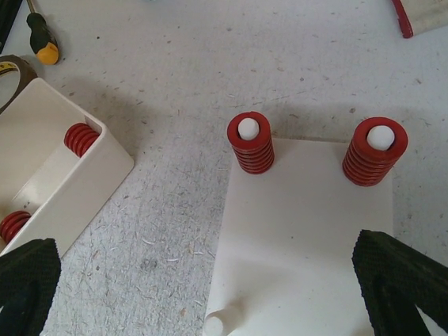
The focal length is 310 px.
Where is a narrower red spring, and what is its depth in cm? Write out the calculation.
Pixel: (250, 143)
Edges: (232, 146), (272, 140)
Size in the image = √((272 - 232)² + (146 - 140)²) = 40 px
True size ≈ 2.7 cm
Depth = focal length · true size / size in the image = 310 · 2.7 / 40 = 20.9 cm
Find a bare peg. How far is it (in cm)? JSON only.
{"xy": [216, 324], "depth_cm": 16.1}
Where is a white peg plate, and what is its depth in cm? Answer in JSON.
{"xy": [303, 225], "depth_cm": 23.3}
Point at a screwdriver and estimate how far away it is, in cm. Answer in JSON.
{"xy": [40, 39], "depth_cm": 37.9}
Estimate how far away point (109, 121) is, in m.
0.331
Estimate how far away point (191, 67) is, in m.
0.331
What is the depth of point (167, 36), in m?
0.360
